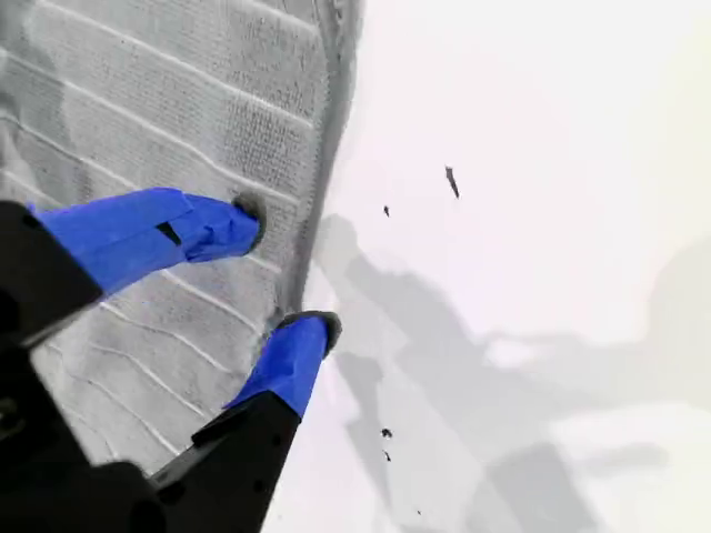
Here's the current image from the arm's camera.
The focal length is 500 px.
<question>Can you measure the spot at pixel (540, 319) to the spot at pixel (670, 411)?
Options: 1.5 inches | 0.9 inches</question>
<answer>1.5 inches</answer>
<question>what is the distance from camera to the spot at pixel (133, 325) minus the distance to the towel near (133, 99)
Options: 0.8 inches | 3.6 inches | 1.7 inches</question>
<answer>1.7 inches</answer>
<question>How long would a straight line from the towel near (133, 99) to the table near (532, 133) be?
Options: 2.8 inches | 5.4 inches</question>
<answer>5.4 inches</answer>
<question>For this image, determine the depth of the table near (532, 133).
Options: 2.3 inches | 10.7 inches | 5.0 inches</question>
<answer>5.0 inches</answer>
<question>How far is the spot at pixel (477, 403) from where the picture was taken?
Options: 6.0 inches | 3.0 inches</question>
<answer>6.0 inches</answer>
